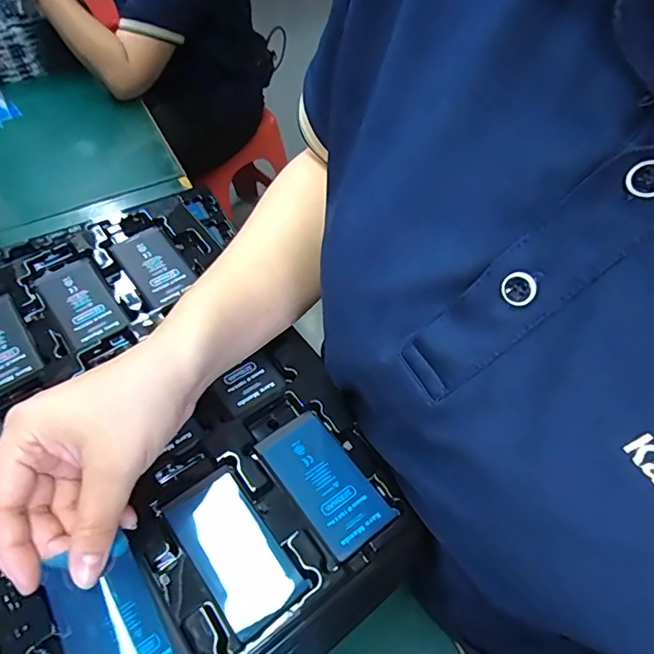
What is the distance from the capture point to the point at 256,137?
1.334 m

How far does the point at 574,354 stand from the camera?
0.574ft

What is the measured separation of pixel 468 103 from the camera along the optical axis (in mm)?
193

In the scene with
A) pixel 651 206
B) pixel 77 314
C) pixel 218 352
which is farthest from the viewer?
pixel 77 314

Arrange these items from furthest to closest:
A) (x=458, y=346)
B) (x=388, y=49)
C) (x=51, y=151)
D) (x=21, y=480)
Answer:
(x=51, y=151), (x=21, y=480), (x=388, y=49), (x=458, y=346)

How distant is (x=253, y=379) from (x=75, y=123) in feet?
3.085

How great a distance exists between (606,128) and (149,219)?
1.209 ft

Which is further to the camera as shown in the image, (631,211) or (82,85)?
(82,85)

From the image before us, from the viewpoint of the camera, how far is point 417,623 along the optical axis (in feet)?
1.503

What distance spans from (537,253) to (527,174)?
2.8 centimetres

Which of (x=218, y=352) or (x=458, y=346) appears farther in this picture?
(x=218, y=352)

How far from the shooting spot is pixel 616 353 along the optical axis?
167 millimetres

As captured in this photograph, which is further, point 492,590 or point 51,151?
point 51,151

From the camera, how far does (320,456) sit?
1.038ft

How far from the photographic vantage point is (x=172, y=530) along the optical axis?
0.958 feet

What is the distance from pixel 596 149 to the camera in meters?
0.160

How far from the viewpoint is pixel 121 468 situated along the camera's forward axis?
248 mm

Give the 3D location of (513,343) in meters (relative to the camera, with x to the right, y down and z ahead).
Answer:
(0.068, 0.006, 0.186)

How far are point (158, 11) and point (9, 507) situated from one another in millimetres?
958

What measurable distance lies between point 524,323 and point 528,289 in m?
0.012

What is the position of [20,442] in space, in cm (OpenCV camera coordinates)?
(-14.5, 5.5, 24.4)

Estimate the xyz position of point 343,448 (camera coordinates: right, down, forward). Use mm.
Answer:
(10, 76, 320)

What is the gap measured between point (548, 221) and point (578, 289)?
25mm
